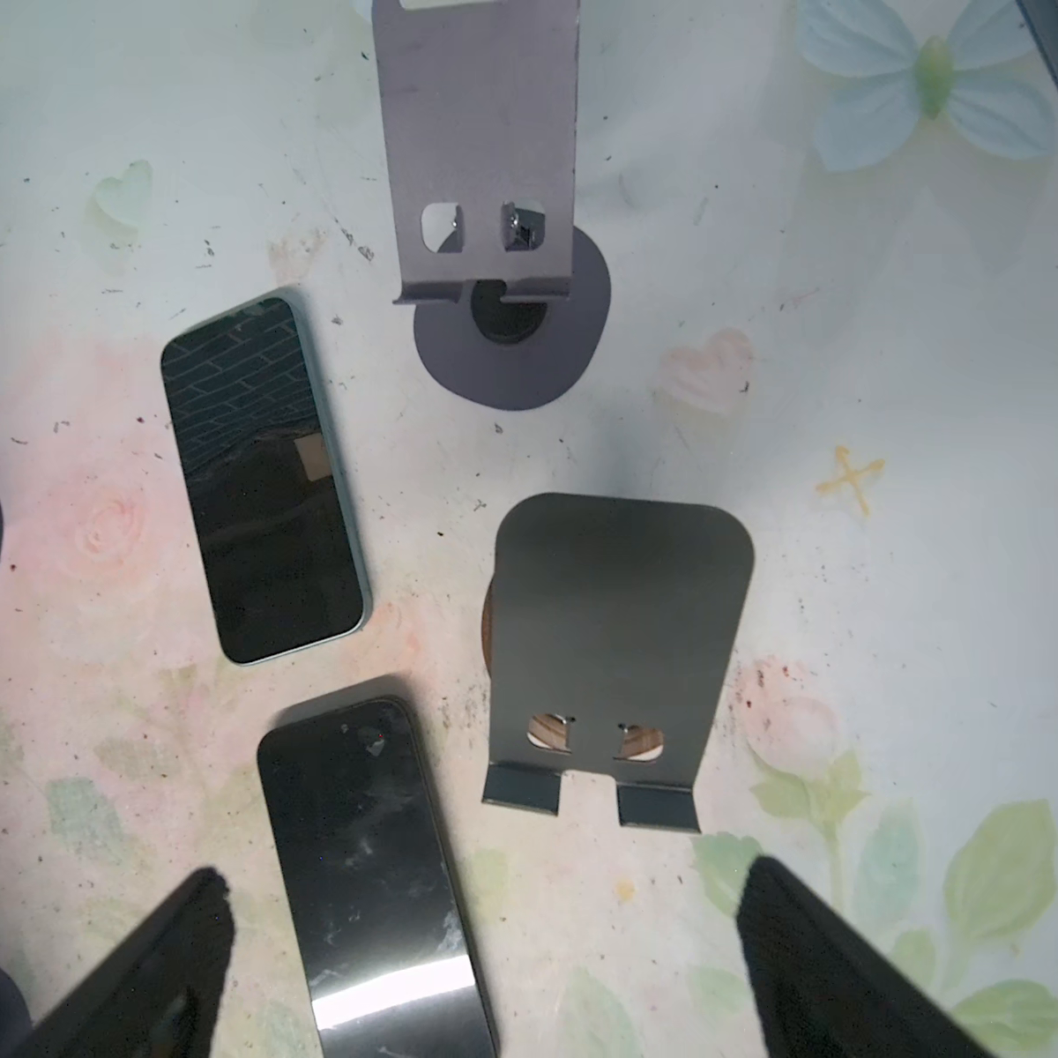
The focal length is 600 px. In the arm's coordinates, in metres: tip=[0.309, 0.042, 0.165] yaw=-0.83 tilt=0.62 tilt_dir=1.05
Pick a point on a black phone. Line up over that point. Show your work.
Black phone: pixel (370, 890)
Going straight down, the gripper lands at: (539, 756)
Gap right in the picture ≈ -0.074 m
Gap up in the picture ≈ -0.060 m
Picture right, in the arm's axes = (cos(yaw), sin(yaw)) = (cos(-0.83), sin(-0.83)) = (0.675, -0.738)
Picture up, in the arm's axes = (-sin(yaw), cos(yaw)) = (0.738, 0.675)
Move = gap right × picture right + gap up × picture up = -0.074 × (0.675, -0.738) + (-0.060) × (0.738, 0.675) = (-0.094, 0.014) m
Goal = tip + move = (0.309, 0.042) + (-0.094, 0.014) = (0.215, 0.056) m
Length of the move = √((-0.094)² + 0.014²) = 0.095 m
Lined up already (within 0.02 m)? 0.095 ≥ 0.02, so no
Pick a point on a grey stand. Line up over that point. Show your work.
Grey stand: pixel (623, 578)
Going straight down, the gripper lands at: (539, 756)
Gap right in the picture ≈ 0.027 m
Gap up in the picture ≈ 0.051 m
Picture right, in the arm's axes = (cos(yaw), sin(yaw)) = (cos(-0.83), sin(-0.83)) = (0.675, -0.738)
Picture up, in the arm's axes = (-sin(yaw), cos(yaw)) = (0.738, 0.675)
Move = gap right × picture right + gap up × picture up = 0.027 × (0.675, -0.738) + 0.051 × (0.738, 0.675) = (0.056, 0.014) m
Goal = tip + move = (0.309, 0.042) + (0.056, 0.014) = (0.365, 0.056) m
Length of the move = √(0.056² + 0.014²) = 0.058 m
Lined up already (within 0.02 m)? 0.058 ≥ 0.02, so no
